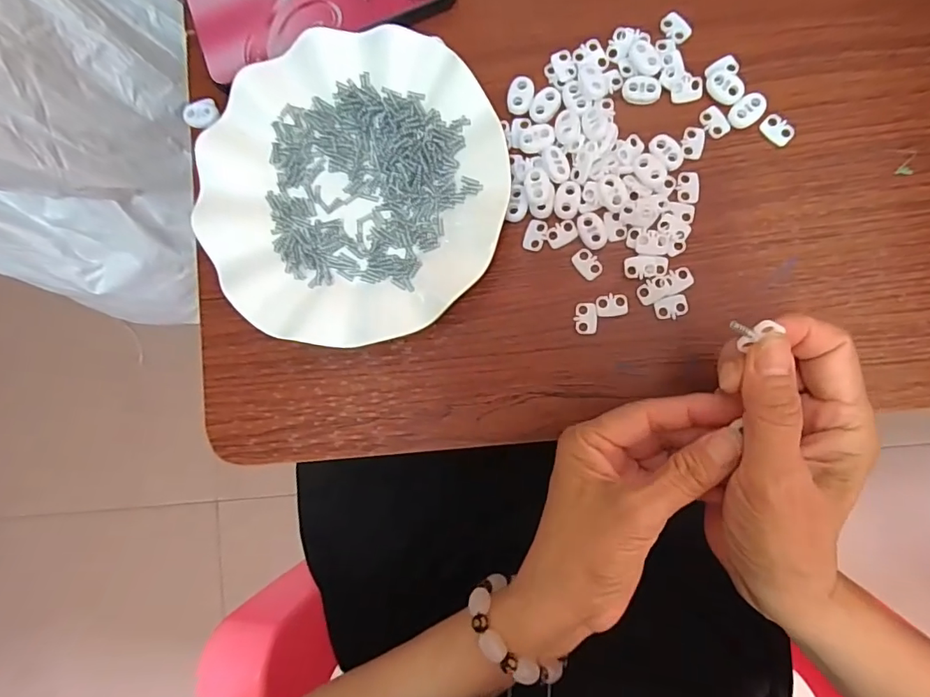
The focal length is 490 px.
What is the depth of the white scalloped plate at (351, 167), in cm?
29.5
